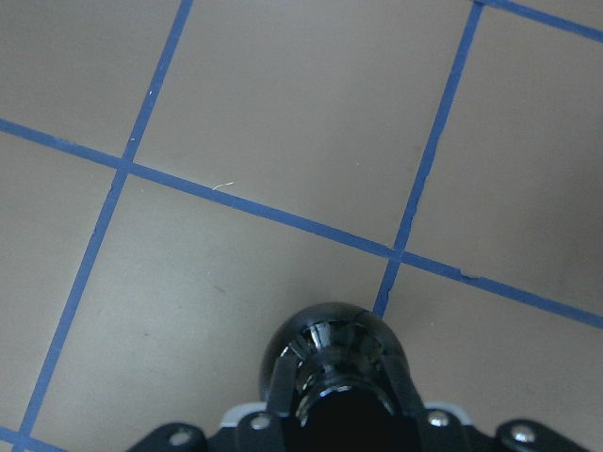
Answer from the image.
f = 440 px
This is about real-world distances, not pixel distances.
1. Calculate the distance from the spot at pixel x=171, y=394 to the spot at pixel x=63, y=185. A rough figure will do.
20 cm
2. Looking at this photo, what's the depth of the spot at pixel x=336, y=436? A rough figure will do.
12 cm
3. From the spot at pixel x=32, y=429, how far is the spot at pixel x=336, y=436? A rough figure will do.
34 cm
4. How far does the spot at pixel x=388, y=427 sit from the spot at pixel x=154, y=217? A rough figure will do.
29 cm
